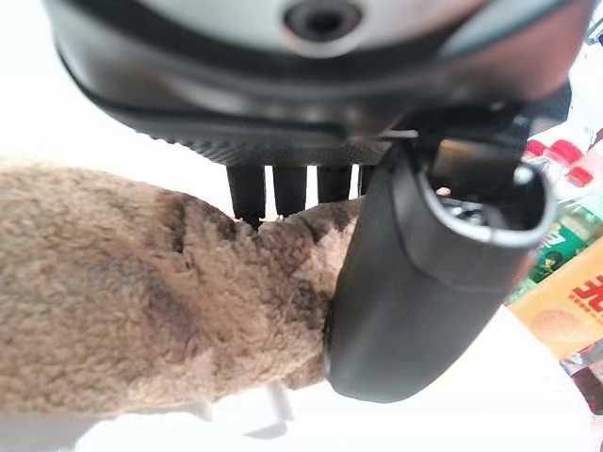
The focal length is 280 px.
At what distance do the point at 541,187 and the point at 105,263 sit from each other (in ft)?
0.364

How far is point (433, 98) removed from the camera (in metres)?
0.056

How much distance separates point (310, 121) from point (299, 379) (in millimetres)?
84

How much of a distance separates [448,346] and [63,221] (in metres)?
0.113

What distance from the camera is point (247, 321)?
83mm

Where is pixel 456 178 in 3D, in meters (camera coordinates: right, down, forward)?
(0.029, -0.013, 0.061)

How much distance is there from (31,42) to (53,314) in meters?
0.182

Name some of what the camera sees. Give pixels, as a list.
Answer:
- fleecy fabric (141, 310)

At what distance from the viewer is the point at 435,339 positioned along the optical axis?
76 millimetres

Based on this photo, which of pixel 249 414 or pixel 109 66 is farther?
pixel 249 414

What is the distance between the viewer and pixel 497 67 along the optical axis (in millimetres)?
51

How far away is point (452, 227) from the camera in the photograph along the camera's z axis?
0.054m

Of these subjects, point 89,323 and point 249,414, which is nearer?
point 89,323

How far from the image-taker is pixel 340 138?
2.51 inches

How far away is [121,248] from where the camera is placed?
8.3cm

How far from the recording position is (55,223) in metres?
0.081

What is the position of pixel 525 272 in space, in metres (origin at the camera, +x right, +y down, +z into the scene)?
(0.046, 0.007, 0.065)

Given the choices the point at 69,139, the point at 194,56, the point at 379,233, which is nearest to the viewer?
the point at 194,56
